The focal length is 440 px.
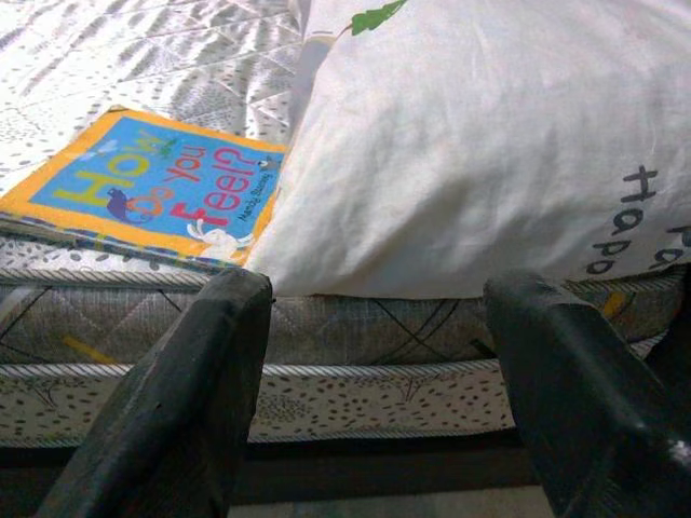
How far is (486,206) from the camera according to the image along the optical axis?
24.0 cm

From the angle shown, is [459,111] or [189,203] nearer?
[459,111]

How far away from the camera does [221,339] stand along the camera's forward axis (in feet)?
0.22

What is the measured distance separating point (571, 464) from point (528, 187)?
0.632 feet

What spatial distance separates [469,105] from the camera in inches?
9.35

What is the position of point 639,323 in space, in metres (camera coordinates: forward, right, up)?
(0.347, 0.233, -0.056)

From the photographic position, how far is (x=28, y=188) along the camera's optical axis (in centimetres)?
33.5

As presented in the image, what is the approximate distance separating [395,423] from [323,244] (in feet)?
0.84

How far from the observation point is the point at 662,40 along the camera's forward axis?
24.0 centimetres

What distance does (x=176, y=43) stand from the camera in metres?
0.57

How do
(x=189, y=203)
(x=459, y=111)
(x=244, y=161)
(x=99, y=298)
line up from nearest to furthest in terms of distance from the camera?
1. (x=459, y=111)
2. (x=99, y=298)
3. (x=189, y=203)
4. (x=244, y=161)

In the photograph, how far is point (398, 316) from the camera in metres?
0.31

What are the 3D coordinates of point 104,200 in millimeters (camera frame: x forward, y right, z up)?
(339, -187, 41)

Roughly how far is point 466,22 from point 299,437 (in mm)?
379

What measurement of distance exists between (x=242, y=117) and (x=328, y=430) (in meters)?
0.34

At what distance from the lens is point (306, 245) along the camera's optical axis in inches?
9.37

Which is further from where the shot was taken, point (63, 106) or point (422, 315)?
point (63, 106)

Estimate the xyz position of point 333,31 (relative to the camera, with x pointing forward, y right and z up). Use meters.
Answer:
(0.340, -0.010, 0.172)

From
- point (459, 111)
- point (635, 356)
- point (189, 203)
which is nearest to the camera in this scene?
point (635, 356)

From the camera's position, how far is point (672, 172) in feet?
0.76

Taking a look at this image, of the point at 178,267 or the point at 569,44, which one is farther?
the point at 178,267

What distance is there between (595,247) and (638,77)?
0.305 ft

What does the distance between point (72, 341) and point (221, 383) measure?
0.29 metres
